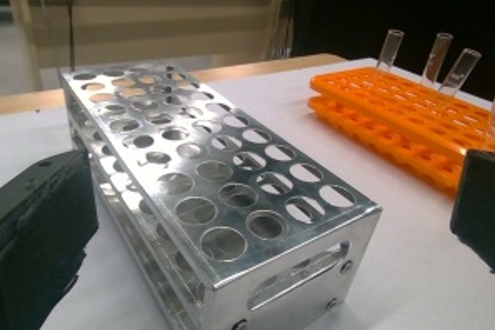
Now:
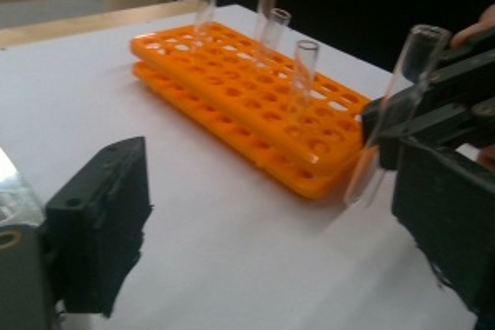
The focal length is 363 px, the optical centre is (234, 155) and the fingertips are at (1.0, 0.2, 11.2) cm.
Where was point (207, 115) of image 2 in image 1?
[387, 143]
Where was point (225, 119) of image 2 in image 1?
[405, 146]
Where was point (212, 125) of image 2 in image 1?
[395, 151]
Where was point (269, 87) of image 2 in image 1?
[447, 119]
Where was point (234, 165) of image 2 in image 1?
[417, 187]
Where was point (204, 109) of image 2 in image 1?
[382, 137]
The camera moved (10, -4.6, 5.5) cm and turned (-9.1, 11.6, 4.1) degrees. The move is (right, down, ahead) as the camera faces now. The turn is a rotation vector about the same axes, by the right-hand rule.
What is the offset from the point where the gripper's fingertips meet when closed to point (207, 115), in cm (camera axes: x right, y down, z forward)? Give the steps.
In image 1: (387, 143)
Lens distortion: small
Corrected for the turn = (387, 143) rotated by (9.1, -11.6, -4.1) degrees = (305, 79)
Shift in x = 305 − 207 = 98 px
Pixels from centre = 305 − 234 = 71 px
Depth = (focal length × move right − pixels from centre × move ahead) / shift = (363 × 10 − 71 × 5.5) / 98 = (3630 − 390.5) / 98 = 3239.5 / 98 = 33.1 cm
Right of the camera = (x − centre x) × depth / focal length = (207 − 234) × 33.1 / 363 = -2.5 cm
Down from the camera = (y − centre y) × depth / focal length = (115 − 155) × 33.1 / 363 = -3.6 cm
Offset = (right, down, depth) − fingertips = (-2.5, -3.6, 33.1) − (1.0, 0.2, 11.2) = (-3.5, -3.8, 21.9) cm
Would closing now pinch that exact spot? no
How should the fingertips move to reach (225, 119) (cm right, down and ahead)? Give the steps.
In image 1: (405, 146)
Lens distortion: small
Corrected for the turn = (405, 146) rotated by (9.1, -11.6, -4.1) degrees = (321, 81)
Shift in x = 321 − 225 = 96 px
Pixels from centre = 321 − 234 = 87 px
Depth = (focal length × move right − pixels from centre × move ahead) / shift = (363 × 10 − 87 × 5.5) / 96 = (3630 − 478.5) / 96 = 3151.5 / 96 = 32.8 cm
Right of the camera = (x − centre x) × depth / focal length = (225 − 234) × 32.8 / 363 = -0.8 cm
Down from the camera = (y − centre y) × depth / focal length = (119 − 155) × 32.8 / 363 = -3.3 cm
Offset = (right, down, depth) − fingertips = (-0.8, -3.3, 32.8) − (1.0, 0.2, 11.2) = (-1.8, -3.5, 21.6) cm
Would closing now pinch that exact spot? no
